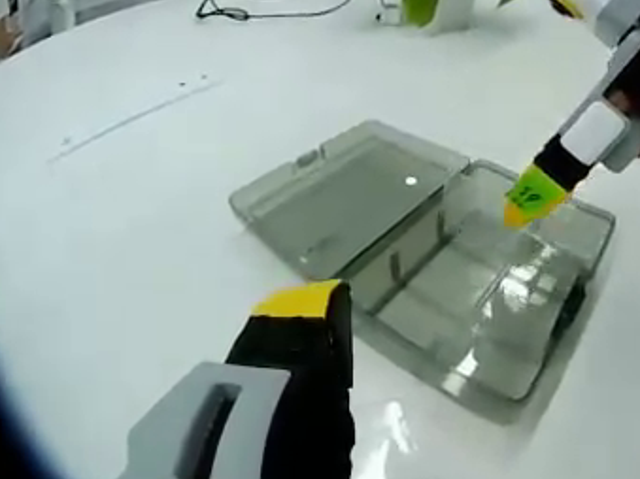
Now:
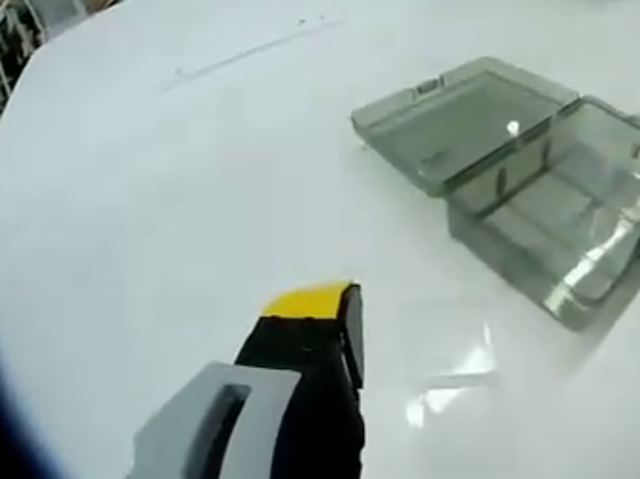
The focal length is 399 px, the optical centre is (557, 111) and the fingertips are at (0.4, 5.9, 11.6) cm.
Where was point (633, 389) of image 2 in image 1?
[581, 474]
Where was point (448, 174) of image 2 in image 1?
[339, 263]
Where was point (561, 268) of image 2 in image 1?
[476, 356]
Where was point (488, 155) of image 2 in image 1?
[376, 239]
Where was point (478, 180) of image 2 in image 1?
[371, 267]
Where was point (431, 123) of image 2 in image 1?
[314, 201]
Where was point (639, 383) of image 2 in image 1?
[585, 467]
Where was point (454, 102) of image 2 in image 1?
[338, 175]
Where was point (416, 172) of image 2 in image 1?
[301, 262]
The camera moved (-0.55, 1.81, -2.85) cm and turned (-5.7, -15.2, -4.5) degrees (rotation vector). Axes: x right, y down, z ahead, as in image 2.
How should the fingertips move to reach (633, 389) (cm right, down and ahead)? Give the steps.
In image 1: (581, 474)
Lens distortion: too large to triangulate
Estimated depth ≈ 18.3 cm
Right of the camera ≈ 4.3 cm
Down from the camera ≈ 15.8 cm
From the fingertips = (right, down, depth) − fingertips = (4.3, 15.8, 18.3) − (0.4, 5.9, 11.6) = (3.9, 9.9, 6.7) cm
Between the fingers? no
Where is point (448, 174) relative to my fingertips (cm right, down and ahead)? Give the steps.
In image 1: (339, 263)
Lens distortion: too large to triangulate
Estimated depth ≈ 26.2 cm
Right of the camera ≈ -7.4 cm
Down from the camera ≈ 4.3 cm
From the fingertips = (right, down, depth) − fingertips = (-7.4, 4.3, 26.2) − (0.4, 5.9, 11.6) = (-7.8, -1.6, 14.6) cm
Between the fingers? no
